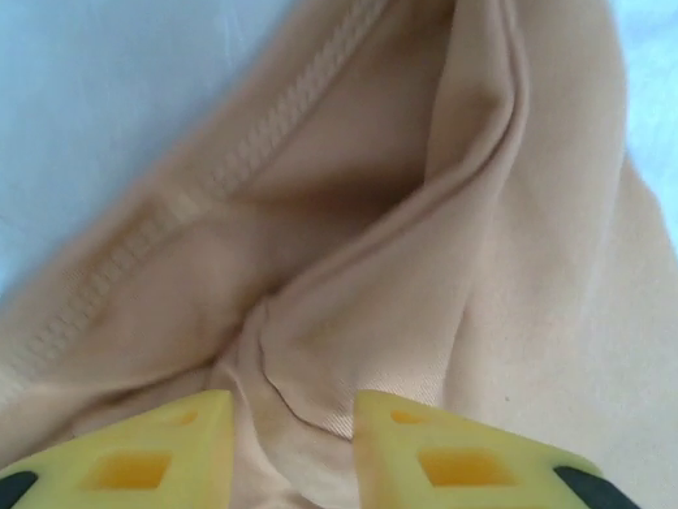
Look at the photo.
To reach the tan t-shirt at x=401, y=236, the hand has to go right.
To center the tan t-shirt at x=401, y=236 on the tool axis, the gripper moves 0.020 m right and 0.029 m up.
